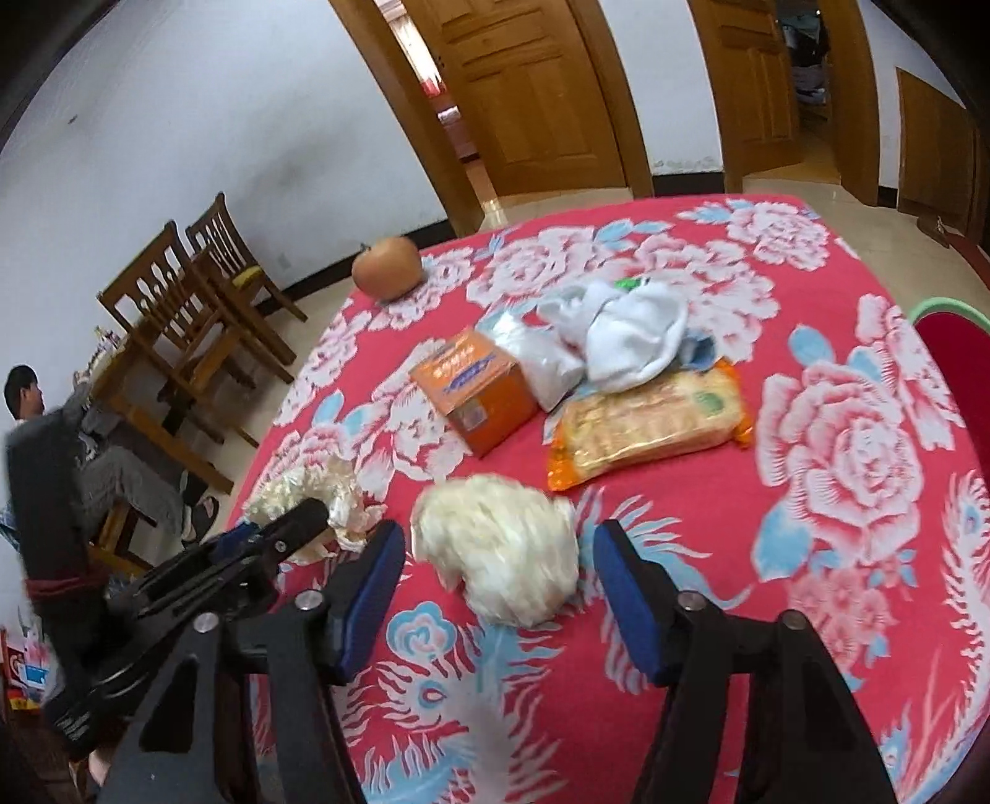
Q1. Is the orange box seen at column 472, row 381 too wide to go between the gripper's fingers at their full opening of 7.1 cm?
A1. No

Q2. In this wrist photo, which way must the snack packet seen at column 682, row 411 be shifted sideways to sit at the horizontal centre?
A2. Left

Q3. Toward the white cloth seen at column 627, row 336: must the orange box seen at column 472, row 381 shift left or right in the frame?
A3. Right

